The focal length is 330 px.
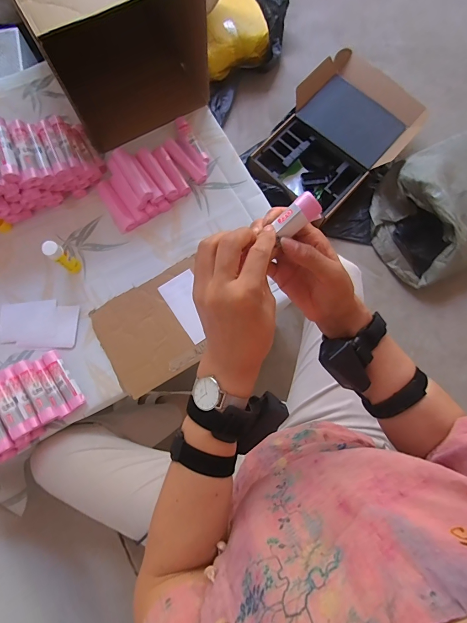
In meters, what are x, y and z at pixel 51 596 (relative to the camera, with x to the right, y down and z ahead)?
(-0.358, 0.561, 0.644)

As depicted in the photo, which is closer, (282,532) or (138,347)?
(282,532)

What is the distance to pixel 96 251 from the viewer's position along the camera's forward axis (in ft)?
2.297

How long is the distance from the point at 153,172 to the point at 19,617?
873mm

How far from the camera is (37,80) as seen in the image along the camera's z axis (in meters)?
0.783

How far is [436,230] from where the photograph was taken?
1190mm

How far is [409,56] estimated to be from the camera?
1.345m

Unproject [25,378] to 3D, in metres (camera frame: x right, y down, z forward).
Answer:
(-0.377, 0.122, 0.590)

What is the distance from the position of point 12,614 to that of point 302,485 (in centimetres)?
63.0

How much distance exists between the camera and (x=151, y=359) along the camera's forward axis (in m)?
0.647

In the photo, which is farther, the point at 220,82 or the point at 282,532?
the point at 220,82

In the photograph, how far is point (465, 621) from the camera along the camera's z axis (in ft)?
0.574

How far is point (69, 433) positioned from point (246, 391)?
19.41 inches

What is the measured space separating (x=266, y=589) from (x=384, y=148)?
1428 mm

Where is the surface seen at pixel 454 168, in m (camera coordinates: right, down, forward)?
(0.815, -0.525, 1.201)

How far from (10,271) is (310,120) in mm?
1159

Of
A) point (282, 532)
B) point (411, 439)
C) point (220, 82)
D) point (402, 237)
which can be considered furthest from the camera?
point (220, 82)

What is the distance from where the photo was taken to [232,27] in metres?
1.280

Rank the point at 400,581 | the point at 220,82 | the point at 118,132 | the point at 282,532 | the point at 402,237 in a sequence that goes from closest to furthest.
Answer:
the point at 400,581 → the point at 282,532 → the point at 118,132 → the point at 402,237 → the point at 220,82

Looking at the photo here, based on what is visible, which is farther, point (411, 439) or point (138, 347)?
point (138, 347)

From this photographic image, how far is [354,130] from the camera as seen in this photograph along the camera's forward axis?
4.096ft

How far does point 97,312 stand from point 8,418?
23.6cm

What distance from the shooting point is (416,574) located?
0.202 m
